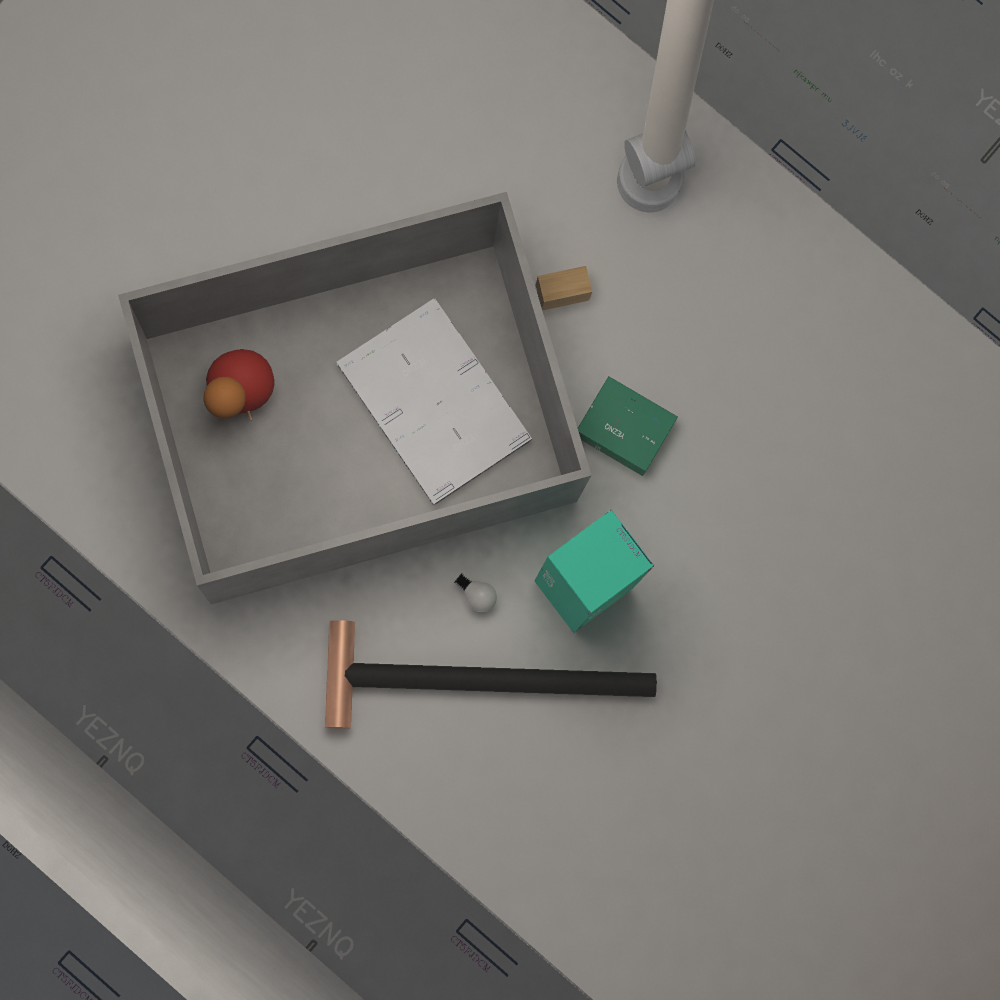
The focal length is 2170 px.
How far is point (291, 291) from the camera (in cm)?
228.6
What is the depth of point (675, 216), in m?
2.36
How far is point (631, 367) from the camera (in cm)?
233.3
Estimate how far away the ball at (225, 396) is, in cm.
222.3
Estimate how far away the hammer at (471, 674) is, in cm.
225.6
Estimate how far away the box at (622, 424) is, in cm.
227.8
